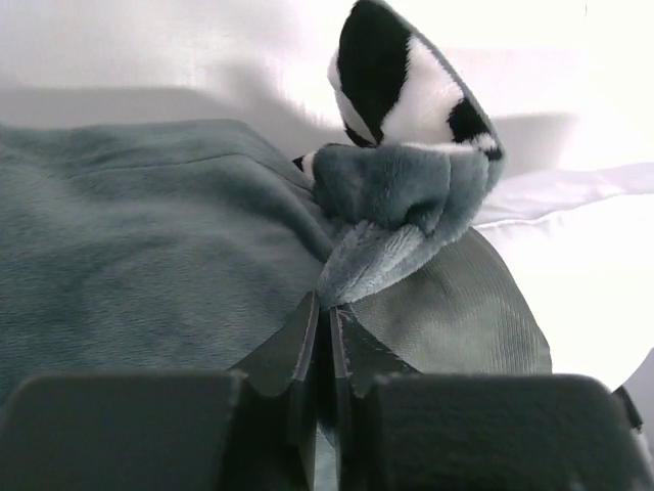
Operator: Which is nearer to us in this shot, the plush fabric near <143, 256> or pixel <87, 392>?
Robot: Pixel <87, 392>
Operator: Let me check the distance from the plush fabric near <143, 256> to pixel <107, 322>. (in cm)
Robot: 3.0 cm
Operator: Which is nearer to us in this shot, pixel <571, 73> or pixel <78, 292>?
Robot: Pixel <78, 292>
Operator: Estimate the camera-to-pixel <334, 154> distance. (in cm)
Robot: 15.2 cm
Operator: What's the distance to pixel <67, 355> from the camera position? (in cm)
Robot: 14.0 cm
